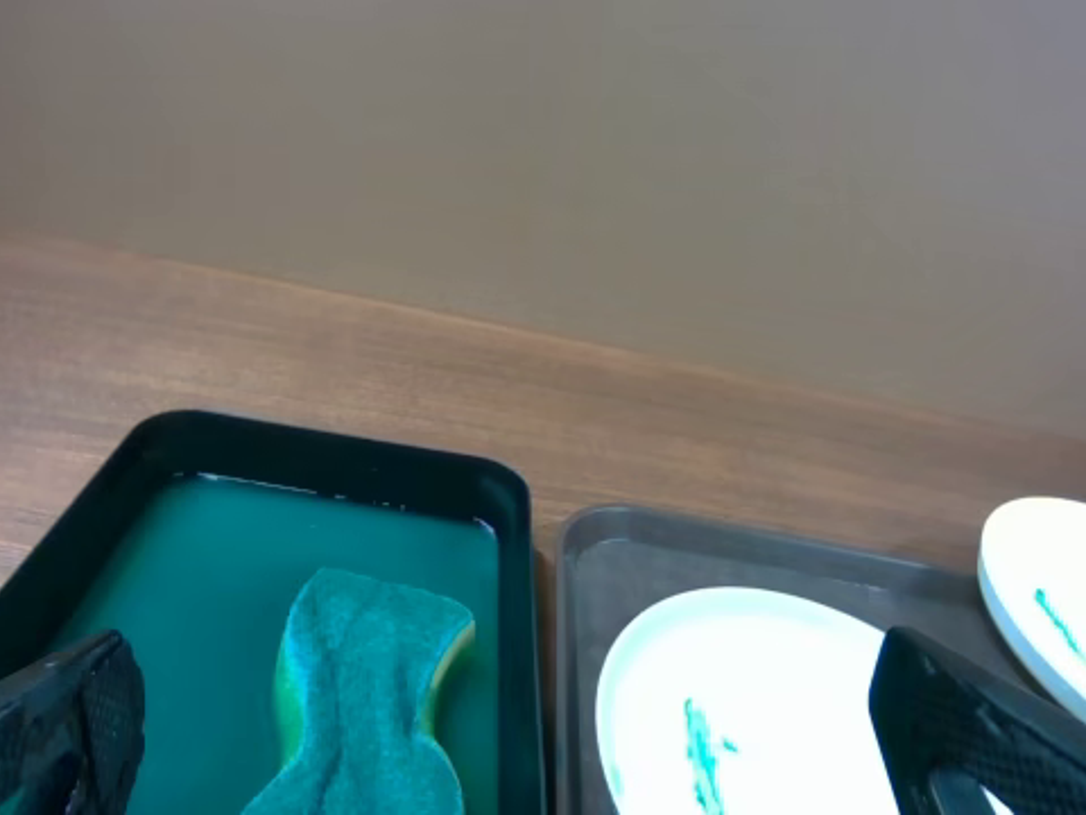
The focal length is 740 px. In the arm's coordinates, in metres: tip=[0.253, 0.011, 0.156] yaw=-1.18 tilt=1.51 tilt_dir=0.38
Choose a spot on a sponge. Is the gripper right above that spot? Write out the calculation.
Sponge: at (374, 641)
Spot straight below the gripper: below the image
Gap right in the image ≈ -0.022 m
Gap up in the image ≈ 0.123 m
Image right, in the arm's axes = (cos(yaw), sin(yaw)) = (cos(-1.18), sin(-1.18)) = (0.381, -0.925)
Image up, in the arm's axes = (-sin(yaw), cos(yaw)) = (0.925, 0.381)
Move = gap right × image right + gap up × image up = -0.022 × (0.381, -0.925) + 0.123 × (0.925, 0.381) = (0.105, 0.067) m
Goal = tip + move = (0.253, 0.011) + (0.105, 0.067) = (0.358, 0.078) m
Distance to move = √(0.105² + 0.067²) = 0.125 m
Lined up (within 0.02 m)? 0.125 ≥ 0.02, so no
